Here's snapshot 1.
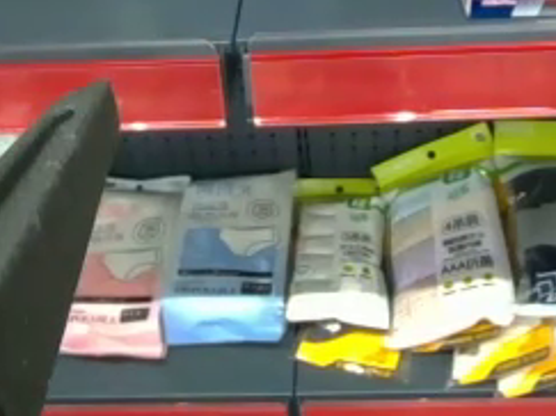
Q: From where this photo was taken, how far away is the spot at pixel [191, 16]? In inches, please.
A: 16
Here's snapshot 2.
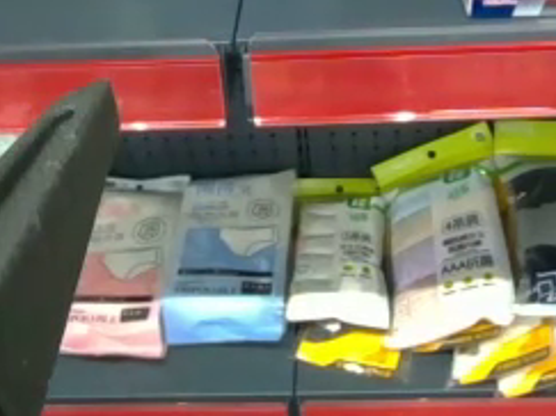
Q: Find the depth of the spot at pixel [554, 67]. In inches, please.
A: 14
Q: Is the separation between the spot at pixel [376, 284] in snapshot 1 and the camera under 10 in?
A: no
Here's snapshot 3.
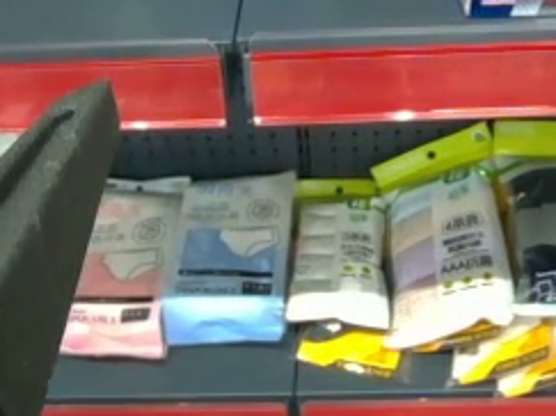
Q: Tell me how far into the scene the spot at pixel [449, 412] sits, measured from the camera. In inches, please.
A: 27
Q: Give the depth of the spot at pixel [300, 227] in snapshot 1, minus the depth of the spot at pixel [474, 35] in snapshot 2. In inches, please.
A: 16
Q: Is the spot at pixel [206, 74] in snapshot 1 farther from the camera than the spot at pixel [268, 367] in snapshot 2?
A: no
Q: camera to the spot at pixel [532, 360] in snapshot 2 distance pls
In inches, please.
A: 26
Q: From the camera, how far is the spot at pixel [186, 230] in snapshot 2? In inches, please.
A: 31
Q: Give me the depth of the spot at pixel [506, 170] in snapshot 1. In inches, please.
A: 30
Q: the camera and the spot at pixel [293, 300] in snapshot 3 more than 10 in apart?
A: yes
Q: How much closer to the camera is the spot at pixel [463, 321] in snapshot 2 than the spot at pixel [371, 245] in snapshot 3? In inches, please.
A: 4
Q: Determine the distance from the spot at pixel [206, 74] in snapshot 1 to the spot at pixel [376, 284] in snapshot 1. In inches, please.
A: 16
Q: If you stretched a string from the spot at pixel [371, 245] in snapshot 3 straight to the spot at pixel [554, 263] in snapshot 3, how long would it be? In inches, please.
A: 7
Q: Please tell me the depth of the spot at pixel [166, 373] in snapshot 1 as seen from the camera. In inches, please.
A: 29
